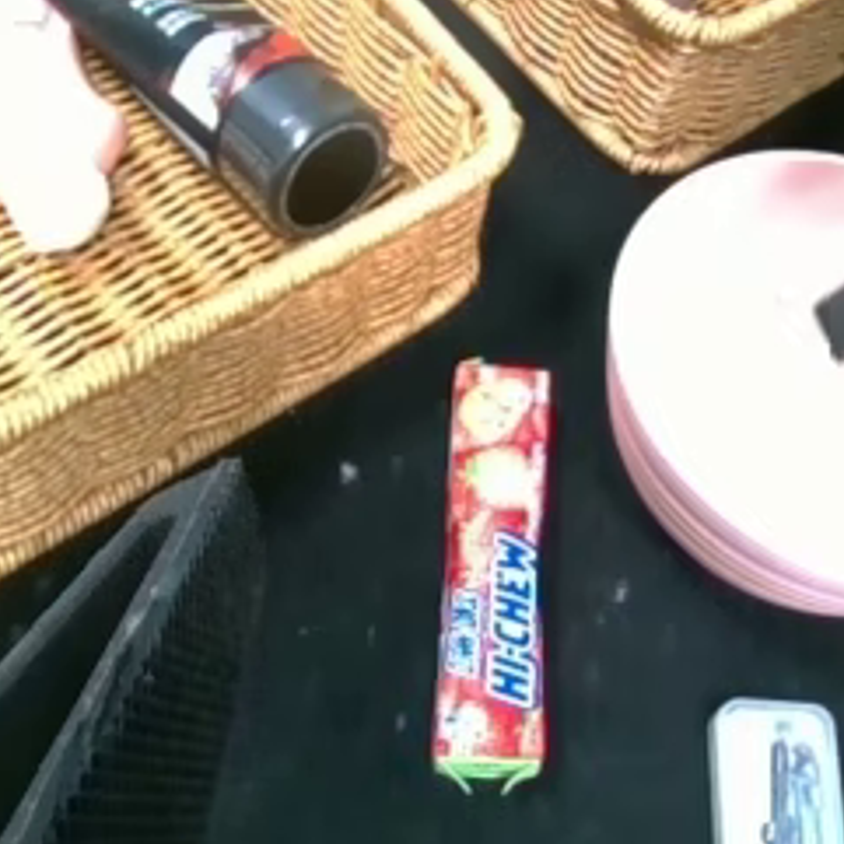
Prompt: What's the actual width across the red candy pack (centimetres)?
Response: 2.5 centimeters

Prompt: Looking at this photo, what's the depth of the red candy pack (centimetres)?
Response: 34.7 centimeters

